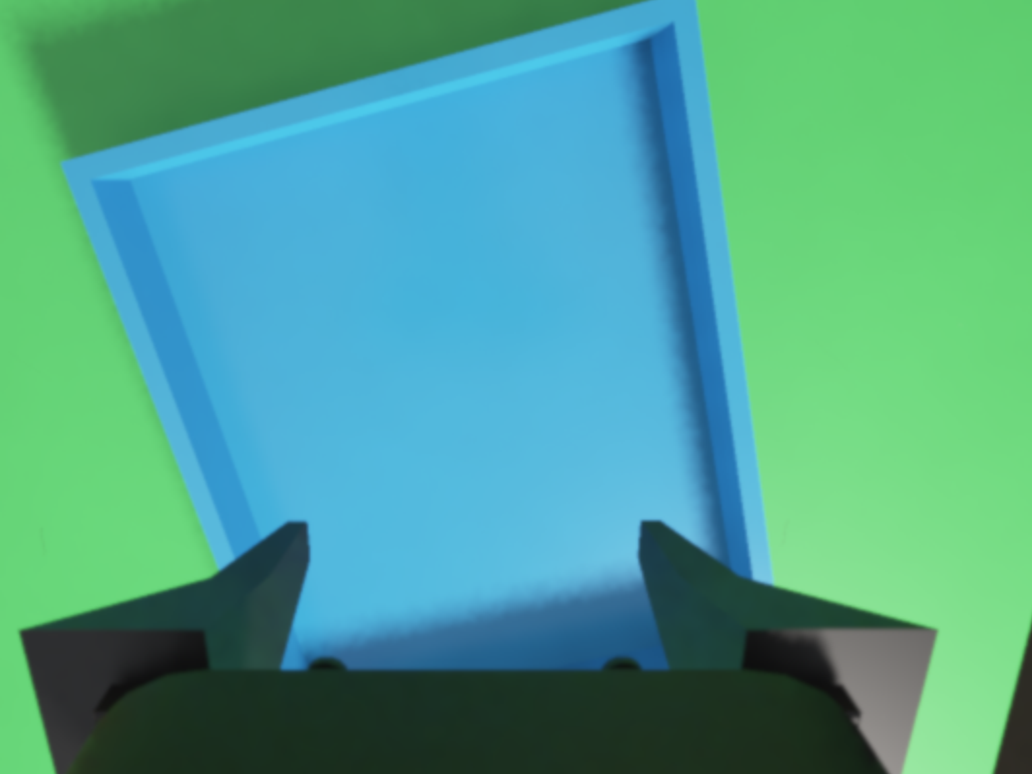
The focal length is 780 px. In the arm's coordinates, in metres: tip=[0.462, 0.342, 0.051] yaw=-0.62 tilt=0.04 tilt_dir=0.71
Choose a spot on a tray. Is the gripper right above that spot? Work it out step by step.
Tray: at (452, 340)
Spot straight below the gripper: (469, 387)
Error right in the image: about -0.005 m
Error up in the image: about 0.016 m
Image right, in the arm's axes = (cos(yaw), sin(yaw)) = (cos(-0.62), sin(-0.62)) = (0.814, -0.581)
Image up, in the arm's axes = (-sin(yaw), cos(yaw)) = (0.581, 0.814)
Move = error right * image right + error up * image up = -0.005 * (0.814, -0.581) + 0.016 * (0.581, 0.814) = (0.005, 0.016) m
New position = tip + move = (0.462, 0.342) + (0.005, 0.016) = (0.467, 0.358) m
Length of the move = sqrt(0.005^2 + 0.016^2) = 0.017 m
Lined up (within 0.02 m)? 0.017 < 0.02, so yes
